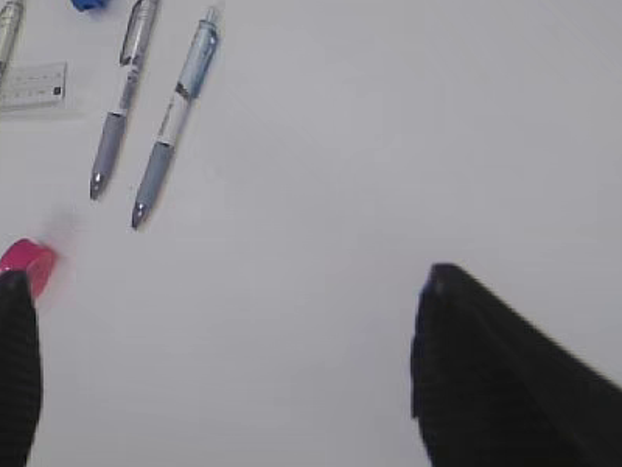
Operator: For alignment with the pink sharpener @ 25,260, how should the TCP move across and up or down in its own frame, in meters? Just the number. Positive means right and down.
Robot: -0.11, 0.19
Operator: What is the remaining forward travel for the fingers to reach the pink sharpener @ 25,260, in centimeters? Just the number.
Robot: 29
